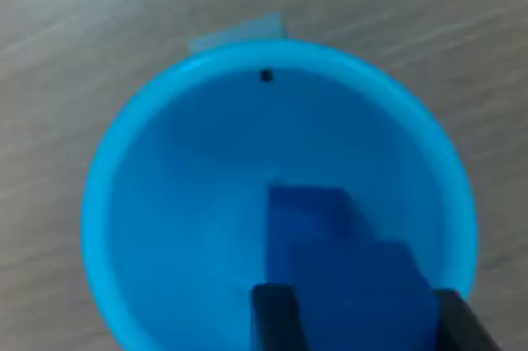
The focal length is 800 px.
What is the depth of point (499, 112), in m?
0.269
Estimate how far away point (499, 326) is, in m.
0.276
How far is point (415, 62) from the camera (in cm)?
27.1
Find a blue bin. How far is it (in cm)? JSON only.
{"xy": [246, 116], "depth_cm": 27.2}
